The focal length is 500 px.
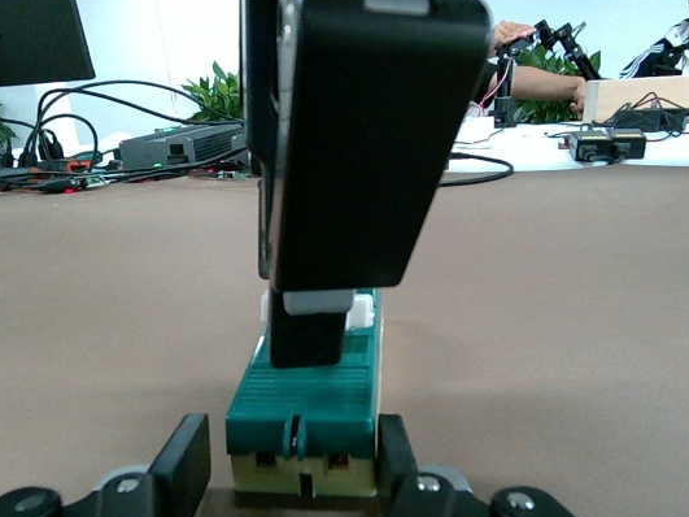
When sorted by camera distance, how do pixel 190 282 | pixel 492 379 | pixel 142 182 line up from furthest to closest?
1. pixel 142 182
2. pixel 190 282
3. pixel 492 379

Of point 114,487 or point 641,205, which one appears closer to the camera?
point 114,487

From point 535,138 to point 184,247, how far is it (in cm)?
79.3

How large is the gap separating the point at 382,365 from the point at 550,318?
9.5 cm

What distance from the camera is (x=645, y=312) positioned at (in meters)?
0.256

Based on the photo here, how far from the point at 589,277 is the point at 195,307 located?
0.234m

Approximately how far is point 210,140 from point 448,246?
51.7 cm

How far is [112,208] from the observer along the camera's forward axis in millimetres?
549

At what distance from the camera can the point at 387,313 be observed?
0.885 ft

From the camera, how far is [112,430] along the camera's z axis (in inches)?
7.31

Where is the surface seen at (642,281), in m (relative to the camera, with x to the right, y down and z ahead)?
(0.173, 0.013, 0.293)

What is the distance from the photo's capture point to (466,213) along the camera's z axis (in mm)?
454

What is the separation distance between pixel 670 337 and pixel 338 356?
0.544 feet

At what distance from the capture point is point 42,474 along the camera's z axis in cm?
16.5

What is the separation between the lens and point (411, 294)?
0.958ft

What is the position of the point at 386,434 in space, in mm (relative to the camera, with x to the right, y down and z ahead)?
(12, 50, 141)

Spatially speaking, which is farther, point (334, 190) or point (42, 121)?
point (42, 121)

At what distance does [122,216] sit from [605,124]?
3.135 feet

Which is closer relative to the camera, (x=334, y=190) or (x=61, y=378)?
(x=334, y=190)

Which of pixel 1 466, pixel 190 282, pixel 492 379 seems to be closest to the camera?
pixel 1 466

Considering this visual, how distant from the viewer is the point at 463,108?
101 millimetres

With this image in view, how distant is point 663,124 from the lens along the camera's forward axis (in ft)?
3.175

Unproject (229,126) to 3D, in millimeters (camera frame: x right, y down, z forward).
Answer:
(-194, -221, 843)
